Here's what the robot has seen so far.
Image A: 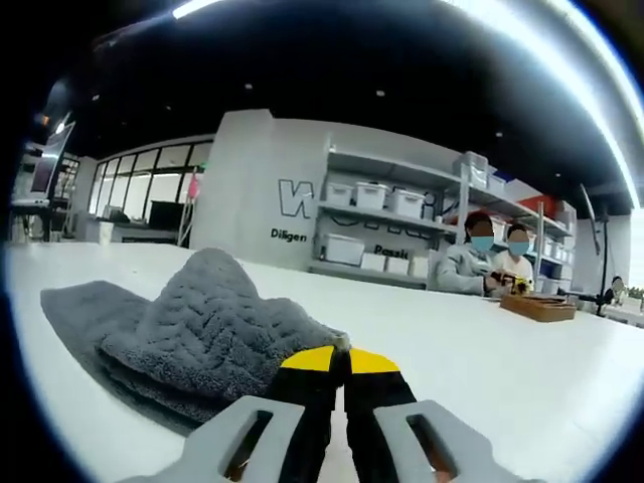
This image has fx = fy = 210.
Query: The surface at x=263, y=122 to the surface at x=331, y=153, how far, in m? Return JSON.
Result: {"answer_m": 1.32}
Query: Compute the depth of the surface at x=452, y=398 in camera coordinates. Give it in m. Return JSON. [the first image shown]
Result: {"answer_m": 0.15}
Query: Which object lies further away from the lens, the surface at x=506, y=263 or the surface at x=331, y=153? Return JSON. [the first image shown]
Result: {"answer": "surface at x=331, y=153"}
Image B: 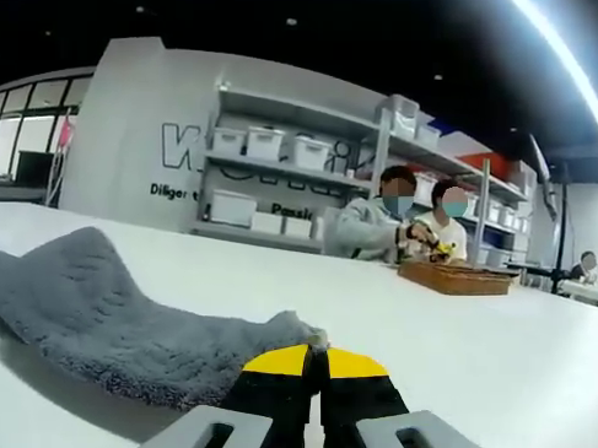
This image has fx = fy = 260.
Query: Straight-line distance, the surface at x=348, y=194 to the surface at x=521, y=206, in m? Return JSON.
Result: {"answer_m": 3.28}
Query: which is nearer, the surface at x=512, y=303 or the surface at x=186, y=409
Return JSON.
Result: {"answer": "surface at x=186, y=409"}
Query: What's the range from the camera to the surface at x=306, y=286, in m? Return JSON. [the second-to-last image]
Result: {"answer_m": 0.61}
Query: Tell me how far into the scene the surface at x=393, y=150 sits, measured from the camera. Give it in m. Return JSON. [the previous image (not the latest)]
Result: {"answer_m": 2.53}
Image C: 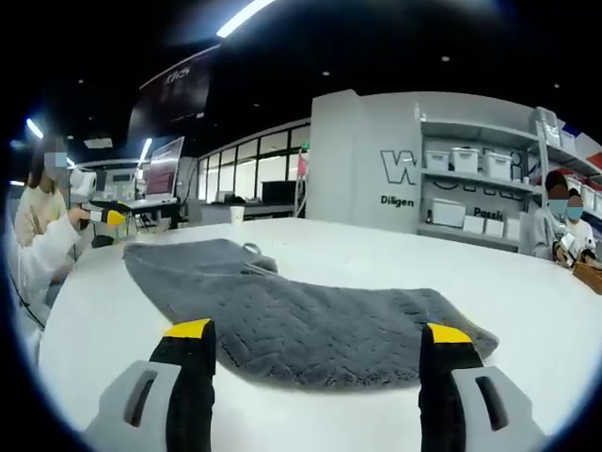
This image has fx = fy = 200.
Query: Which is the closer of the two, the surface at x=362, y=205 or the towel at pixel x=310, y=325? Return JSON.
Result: {"answer": "towel at pixel x=310, y=325"}
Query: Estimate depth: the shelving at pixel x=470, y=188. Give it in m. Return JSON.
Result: {"answer_m": 1.82}
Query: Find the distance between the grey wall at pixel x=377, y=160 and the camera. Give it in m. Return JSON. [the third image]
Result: {"answer_m": 2.50}
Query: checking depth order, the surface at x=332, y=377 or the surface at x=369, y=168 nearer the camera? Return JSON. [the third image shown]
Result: {"answer": "surface at x=332, y=377"}
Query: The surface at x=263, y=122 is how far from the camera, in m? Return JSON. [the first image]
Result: {"answer_m": 2.42}
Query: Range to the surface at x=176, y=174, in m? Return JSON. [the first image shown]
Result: {"answer_m": 3.04}
